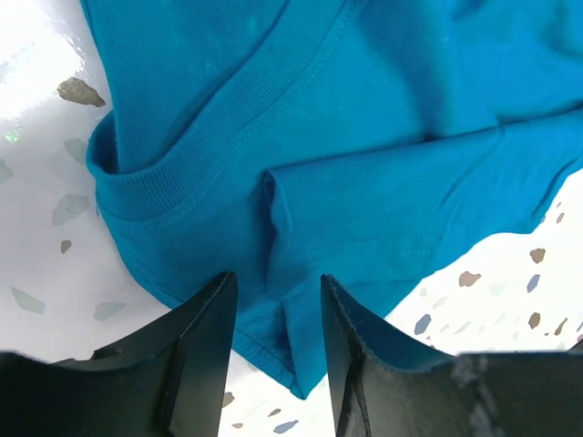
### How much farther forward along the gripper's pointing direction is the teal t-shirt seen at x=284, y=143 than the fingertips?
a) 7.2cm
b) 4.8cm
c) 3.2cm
c

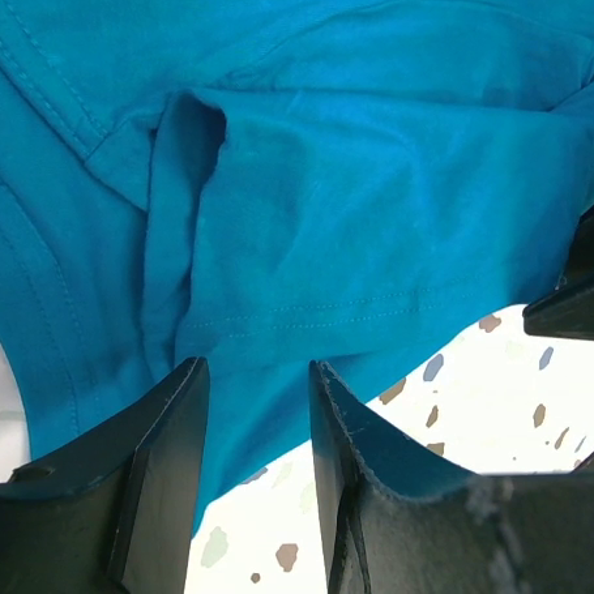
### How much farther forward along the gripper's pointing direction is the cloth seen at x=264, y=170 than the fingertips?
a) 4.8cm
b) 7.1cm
a

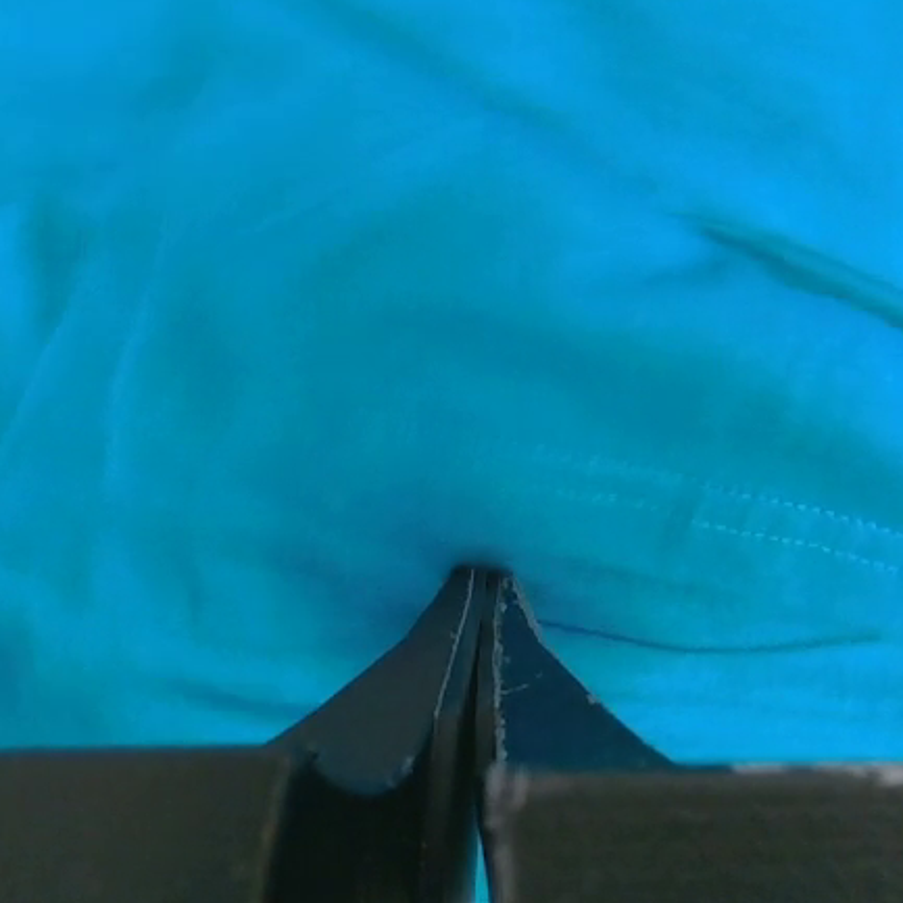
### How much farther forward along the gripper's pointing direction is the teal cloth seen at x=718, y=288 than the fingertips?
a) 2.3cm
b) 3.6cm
a

